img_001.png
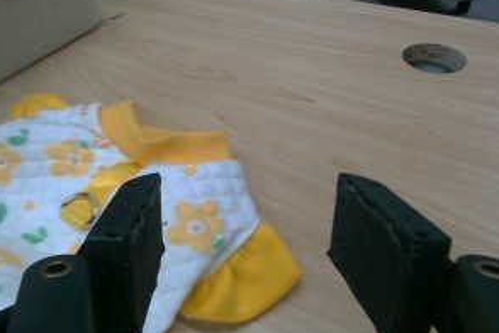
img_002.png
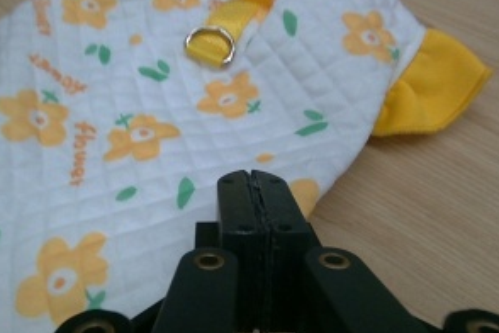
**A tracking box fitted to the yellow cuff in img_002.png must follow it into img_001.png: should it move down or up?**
Down.

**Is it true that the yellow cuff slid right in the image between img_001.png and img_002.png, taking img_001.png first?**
Yes.

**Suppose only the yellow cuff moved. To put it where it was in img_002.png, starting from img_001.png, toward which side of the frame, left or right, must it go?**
Right.

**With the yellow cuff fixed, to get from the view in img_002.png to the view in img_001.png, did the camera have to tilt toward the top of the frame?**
Yes.

